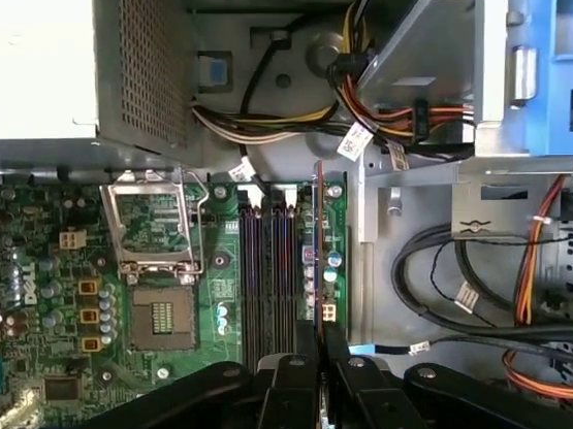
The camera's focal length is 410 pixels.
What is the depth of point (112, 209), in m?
0.24
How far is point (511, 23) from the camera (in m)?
0.11
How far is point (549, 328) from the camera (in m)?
0.24
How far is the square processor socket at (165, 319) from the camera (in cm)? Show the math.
Real size ≈ 3.9 cm
Opposite edges: (131, 319), (193, 319)
Size in pixels = 193 − 131 = 62 px
Depth = focal length × real size ÷ size in pixels = 410 × 3.9 ÷ 62 = 25.8 cm
